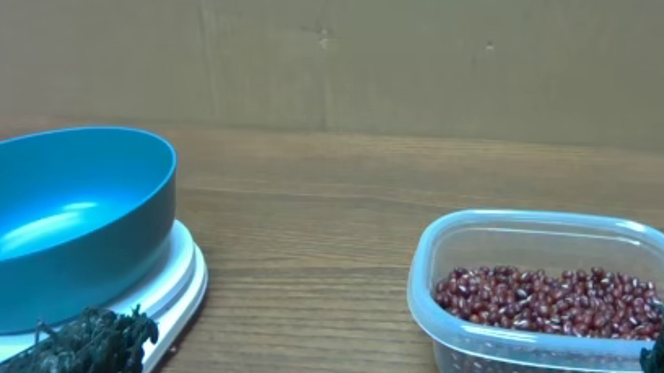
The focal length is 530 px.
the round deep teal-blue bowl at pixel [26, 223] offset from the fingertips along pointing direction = 24.7 cm
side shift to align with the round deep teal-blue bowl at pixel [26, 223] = Left 27.2 cm
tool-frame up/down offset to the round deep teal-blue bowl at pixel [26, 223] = Down 13.8 cm
